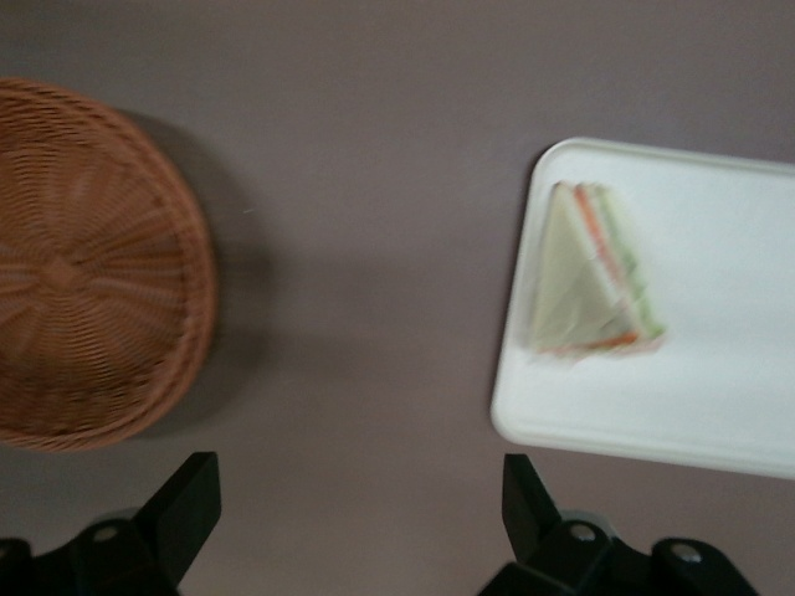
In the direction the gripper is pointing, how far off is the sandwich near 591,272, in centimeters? 25.0 centimeters.
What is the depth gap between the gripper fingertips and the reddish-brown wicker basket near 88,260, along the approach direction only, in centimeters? 25.9 centimeters.
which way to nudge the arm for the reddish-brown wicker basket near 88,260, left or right Left.
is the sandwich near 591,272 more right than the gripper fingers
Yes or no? Yes.
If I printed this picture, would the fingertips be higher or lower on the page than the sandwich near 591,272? Lower.
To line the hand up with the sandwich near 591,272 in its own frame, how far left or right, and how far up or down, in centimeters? Right by 17.4 centimeters, up by 3.8 centimeters.
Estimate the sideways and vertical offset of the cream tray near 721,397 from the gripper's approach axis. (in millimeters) Right by 299 millimeters, down by 74 millimeters.
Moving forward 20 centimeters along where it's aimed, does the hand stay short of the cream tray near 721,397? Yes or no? Yes.
